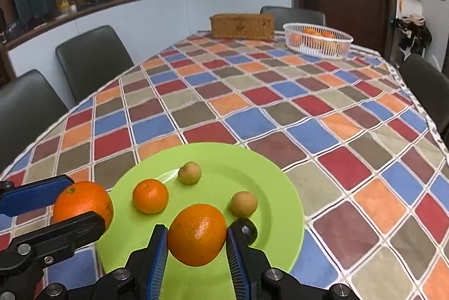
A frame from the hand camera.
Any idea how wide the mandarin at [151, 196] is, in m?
0.041 m.
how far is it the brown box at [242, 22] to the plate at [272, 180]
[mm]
772 mm.
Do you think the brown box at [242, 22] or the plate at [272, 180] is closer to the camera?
The plate.
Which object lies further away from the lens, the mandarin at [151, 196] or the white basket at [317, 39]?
The white basket.
